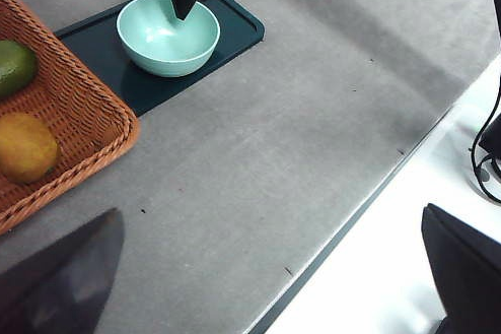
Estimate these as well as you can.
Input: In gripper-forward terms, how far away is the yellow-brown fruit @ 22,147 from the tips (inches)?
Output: 11.1 in
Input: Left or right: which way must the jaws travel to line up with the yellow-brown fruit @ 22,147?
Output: Left
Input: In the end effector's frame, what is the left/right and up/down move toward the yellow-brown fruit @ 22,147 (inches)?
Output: Left 9.2 in; down 4.4 in
